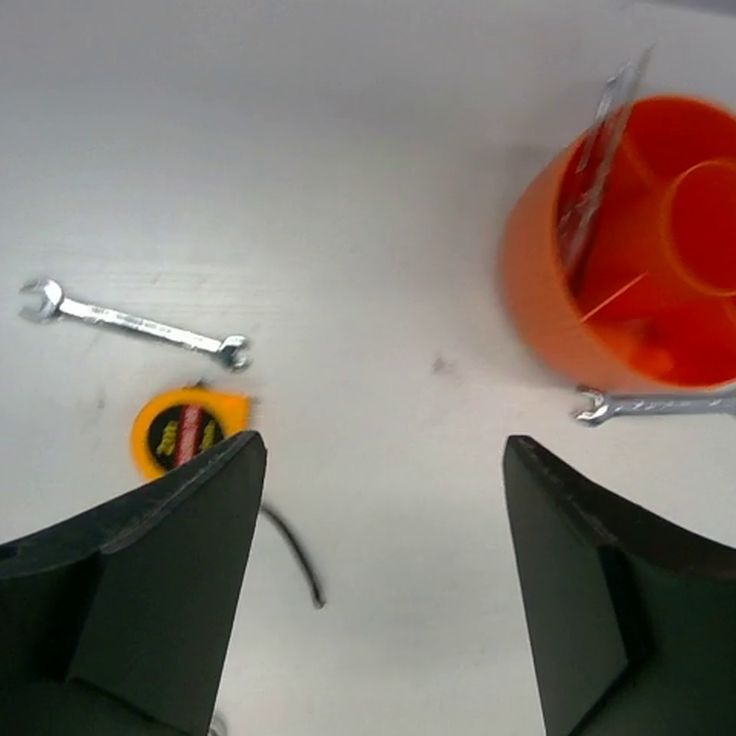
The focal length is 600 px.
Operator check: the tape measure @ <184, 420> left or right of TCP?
Left
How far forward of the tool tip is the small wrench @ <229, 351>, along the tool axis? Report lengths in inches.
Approximately 5.6 inches
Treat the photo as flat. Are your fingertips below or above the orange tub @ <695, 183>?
Below
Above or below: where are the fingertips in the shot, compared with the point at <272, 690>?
Above
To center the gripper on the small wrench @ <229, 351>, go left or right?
Left
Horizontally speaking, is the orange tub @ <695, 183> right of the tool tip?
Yes
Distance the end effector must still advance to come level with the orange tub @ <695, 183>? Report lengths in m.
Approximately 0.166 metres
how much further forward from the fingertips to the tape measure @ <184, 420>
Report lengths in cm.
Approximately 9.7 centimetres
